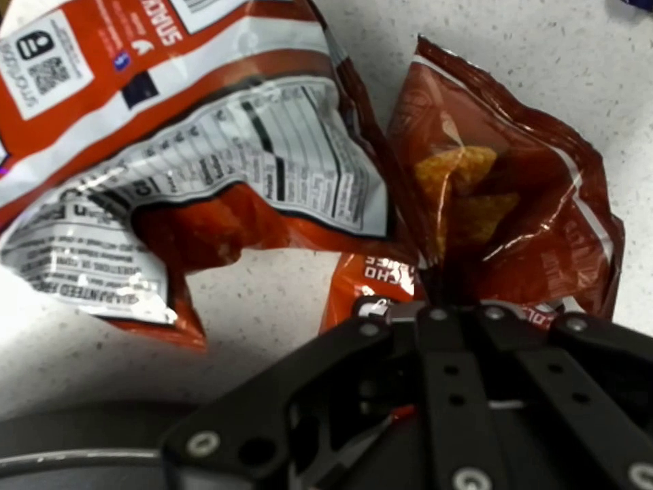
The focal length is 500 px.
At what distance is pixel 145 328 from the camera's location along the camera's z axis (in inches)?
5.83

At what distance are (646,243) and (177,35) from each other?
0.22 meters

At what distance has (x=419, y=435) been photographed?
85 millimetres

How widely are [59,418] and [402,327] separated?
0.411 ft

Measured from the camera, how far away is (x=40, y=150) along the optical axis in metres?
0.14

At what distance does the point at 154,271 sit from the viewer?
5.68 inches

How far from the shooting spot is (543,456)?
81 millimetres

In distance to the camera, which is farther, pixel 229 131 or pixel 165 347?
pixel 165 347

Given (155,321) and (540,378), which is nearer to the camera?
(540,378)

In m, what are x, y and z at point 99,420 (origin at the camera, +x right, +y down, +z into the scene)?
(-0.075, 0.058, 0.169)

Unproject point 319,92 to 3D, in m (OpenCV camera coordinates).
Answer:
(-0.002, -0.043, 0.138)

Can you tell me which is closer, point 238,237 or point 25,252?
point 25,252

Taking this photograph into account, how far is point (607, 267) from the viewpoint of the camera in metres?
0.15

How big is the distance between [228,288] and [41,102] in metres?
0.10

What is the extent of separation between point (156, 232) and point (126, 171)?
29 millimetres

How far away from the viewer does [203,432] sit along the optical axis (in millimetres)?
87

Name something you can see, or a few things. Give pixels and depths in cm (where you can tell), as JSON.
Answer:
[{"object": "nutrition label", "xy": [181, 135], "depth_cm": 12.9}, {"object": "crumpled red chip bag", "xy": [520, 217]}]

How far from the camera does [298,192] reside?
145 millimetres
